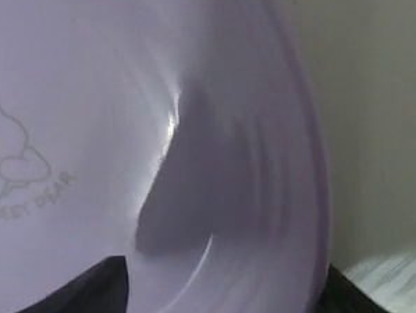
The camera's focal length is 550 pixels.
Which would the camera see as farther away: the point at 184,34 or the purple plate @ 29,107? purple plate @ 29,107
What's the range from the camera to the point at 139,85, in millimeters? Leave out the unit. 133
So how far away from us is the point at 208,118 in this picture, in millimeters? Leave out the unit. 131
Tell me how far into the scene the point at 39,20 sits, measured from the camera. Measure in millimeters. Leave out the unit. 133
